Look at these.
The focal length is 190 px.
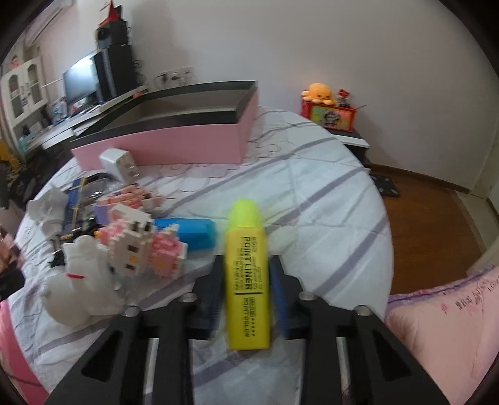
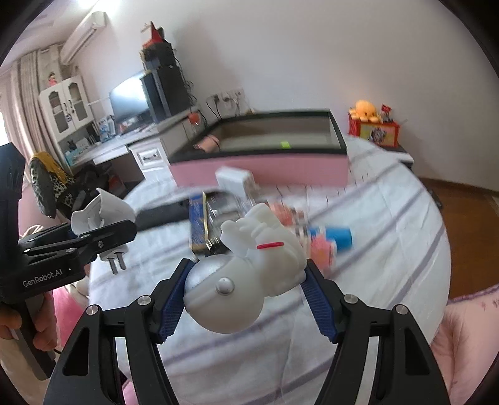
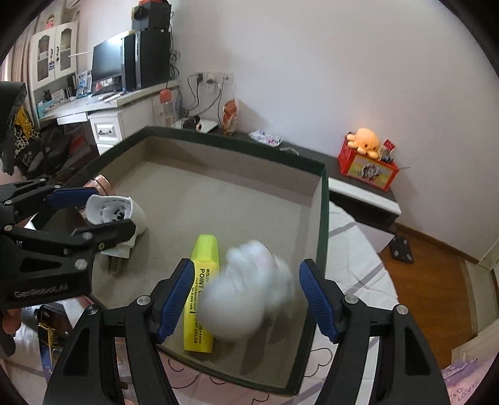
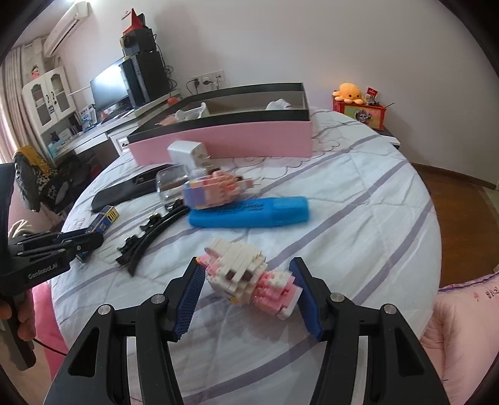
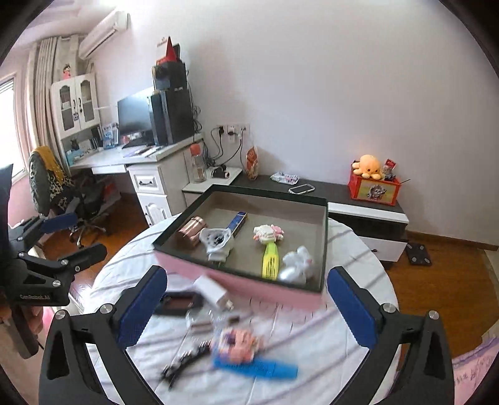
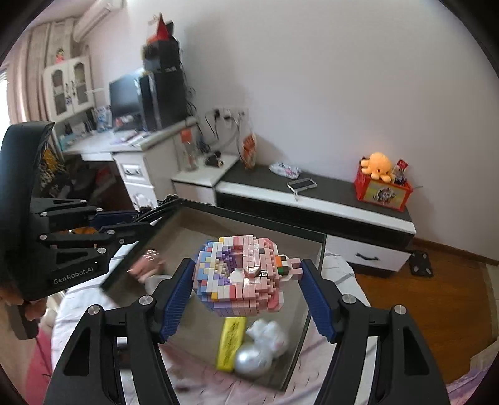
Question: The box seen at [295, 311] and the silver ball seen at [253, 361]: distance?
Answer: roughly 10.3 centimeters

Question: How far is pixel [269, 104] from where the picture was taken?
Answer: roughly 99.8 centimeters

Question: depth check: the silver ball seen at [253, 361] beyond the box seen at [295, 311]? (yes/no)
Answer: no

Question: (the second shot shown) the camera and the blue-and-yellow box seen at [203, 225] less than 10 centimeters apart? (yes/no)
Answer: no

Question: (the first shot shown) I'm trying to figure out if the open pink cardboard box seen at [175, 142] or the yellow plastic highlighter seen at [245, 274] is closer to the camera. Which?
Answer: the yellow plastic highlighter

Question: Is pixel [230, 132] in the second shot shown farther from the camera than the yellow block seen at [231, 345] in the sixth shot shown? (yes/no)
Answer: yes

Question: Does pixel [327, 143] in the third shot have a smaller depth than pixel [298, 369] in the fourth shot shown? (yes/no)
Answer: no

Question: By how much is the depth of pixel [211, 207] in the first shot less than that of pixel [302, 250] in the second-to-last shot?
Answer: 11.8 centimeters

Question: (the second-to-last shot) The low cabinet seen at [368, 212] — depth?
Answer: roughly 93.9 centimeters

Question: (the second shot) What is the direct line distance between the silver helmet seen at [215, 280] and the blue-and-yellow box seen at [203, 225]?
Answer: roughly 13.0 centimeters

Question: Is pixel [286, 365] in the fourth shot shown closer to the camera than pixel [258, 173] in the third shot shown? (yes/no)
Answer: yes

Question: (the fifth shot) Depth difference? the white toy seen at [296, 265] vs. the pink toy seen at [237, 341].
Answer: roughly 7.4 centimeters

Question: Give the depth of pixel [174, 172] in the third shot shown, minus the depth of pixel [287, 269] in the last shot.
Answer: 15.8 centimeters

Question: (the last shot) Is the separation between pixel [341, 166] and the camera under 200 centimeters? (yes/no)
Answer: yes

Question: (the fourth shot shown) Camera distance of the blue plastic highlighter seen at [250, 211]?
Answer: roughly 14.9 centimeters

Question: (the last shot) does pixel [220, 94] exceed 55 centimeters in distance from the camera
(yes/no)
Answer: yes

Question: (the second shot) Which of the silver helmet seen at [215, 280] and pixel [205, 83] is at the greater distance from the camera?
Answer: pixel [205, 83]

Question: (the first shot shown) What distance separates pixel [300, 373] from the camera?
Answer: roughly 7.0 centimeters

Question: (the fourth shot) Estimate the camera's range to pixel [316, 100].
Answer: roughly 107.4 centimeters

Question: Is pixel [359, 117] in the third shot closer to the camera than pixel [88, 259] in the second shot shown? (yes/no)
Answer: no

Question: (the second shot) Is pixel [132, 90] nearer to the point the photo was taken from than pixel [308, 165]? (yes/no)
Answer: no

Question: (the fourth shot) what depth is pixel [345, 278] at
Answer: roughly 10.6 centimeters

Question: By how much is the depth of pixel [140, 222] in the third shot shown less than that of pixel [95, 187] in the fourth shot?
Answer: 10.5 centimeters

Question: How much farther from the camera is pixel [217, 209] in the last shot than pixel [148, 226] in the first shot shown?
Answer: 24.2 centimeters

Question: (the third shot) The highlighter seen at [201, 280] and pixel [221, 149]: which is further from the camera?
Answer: pixel [221, 149]

